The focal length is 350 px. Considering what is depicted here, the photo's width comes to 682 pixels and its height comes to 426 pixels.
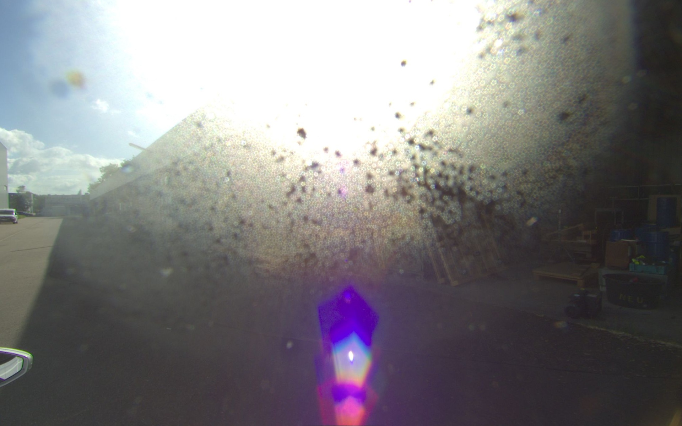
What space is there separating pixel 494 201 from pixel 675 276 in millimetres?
6538

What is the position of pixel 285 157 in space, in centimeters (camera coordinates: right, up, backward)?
(-377, 406, -2367)

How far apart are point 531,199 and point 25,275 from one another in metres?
16.4

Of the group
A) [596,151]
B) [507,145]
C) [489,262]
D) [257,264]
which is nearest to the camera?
[489,262]

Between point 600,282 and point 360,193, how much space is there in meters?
5.80

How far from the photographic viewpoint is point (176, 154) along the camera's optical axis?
61.4ft

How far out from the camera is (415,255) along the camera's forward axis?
648 centimetres

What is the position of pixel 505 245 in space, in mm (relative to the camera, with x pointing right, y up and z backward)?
(3580, -536, -7580)

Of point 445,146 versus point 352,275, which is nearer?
point 352,275

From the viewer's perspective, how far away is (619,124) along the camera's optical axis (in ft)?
44.5

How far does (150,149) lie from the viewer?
72.7 ft

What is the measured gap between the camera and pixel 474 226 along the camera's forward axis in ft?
23.1

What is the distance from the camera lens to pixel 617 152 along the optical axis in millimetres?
15301

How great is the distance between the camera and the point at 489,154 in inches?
778

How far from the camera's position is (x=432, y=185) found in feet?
34.4

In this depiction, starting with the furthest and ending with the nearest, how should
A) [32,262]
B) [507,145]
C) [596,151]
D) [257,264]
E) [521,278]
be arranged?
[507,145] → [596,151] → [32,262] → [257,264] → [521,278]

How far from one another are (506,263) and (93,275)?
887 centimetres

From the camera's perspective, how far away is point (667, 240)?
210 inches

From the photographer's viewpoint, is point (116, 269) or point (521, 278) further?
point (116, 269)

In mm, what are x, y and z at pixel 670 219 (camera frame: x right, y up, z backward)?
(6125, -6, -6483)

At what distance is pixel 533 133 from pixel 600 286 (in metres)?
8.81

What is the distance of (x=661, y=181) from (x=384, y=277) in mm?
13621

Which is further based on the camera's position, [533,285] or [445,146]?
[445,146]
